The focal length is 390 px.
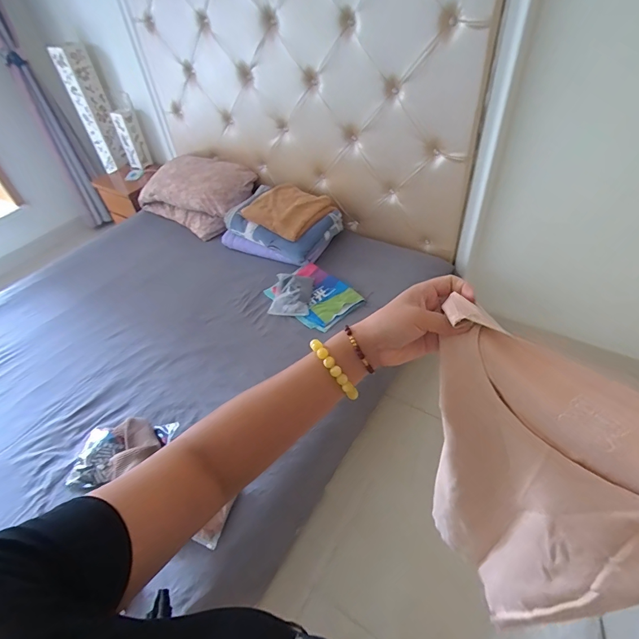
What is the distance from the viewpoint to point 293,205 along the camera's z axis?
5.974 ft

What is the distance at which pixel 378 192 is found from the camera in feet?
5.688

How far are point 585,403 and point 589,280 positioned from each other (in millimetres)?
1571

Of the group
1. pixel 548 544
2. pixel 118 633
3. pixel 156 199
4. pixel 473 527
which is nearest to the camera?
pixel 118 633

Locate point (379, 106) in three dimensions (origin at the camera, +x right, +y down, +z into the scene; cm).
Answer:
(23.1, -81.6, 148.1)

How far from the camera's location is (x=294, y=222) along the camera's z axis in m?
1.742

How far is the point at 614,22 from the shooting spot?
111.3cm

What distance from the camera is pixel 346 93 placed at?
1.486 meters

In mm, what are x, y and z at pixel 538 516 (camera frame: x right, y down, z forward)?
(240, 217, 424)

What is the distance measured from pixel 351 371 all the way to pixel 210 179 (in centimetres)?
182.5

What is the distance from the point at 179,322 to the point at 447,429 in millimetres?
1407

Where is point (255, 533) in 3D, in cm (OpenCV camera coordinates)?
(-17.4, 58.1, 104.6)

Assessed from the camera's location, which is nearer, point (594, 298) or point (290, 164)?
point (594, 298)

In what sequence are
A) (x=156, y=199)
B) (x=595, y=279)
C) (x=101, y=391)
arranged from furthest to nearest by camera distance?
(x=156, y=199) > (x=595, y=279) > (x=101, y=391)

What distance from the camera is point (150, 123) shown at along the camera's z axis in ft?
7.208

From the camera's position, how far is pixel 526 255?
1.644m

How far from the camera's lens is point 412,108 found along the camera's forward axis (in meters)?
1.424

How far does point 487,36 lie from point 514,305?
1.075m

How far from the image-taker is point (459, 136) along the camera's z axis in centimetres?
143.4

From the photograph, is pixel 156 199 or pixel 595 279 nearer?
pixel 595 279

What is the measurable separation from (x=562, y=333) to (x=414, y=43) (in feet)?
4.406

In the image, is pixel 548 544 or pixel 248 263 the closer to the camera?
pixel 548 544

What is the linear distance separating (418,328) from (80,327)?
1789mm
